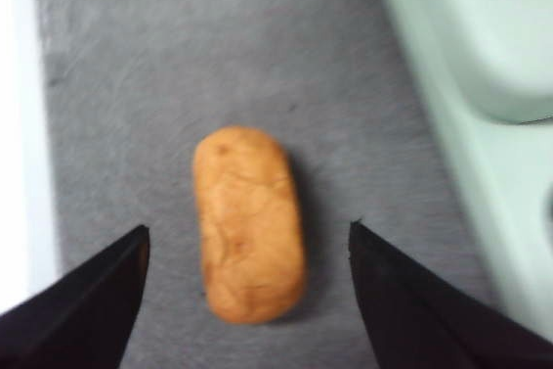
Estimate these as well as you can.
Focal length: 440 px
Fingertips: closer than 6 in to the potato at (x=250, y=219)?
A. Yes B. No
A
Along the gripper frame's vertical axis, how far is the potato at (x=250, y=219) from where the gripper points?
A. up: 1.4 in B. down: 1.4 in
B
